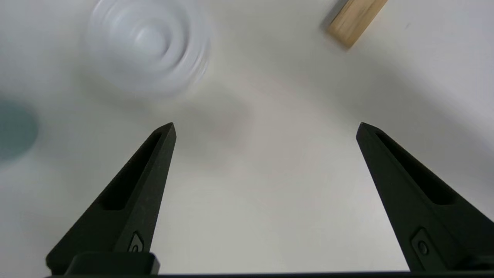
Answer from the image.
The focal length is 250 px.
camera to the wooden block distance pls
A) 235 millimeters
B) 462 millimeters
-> A
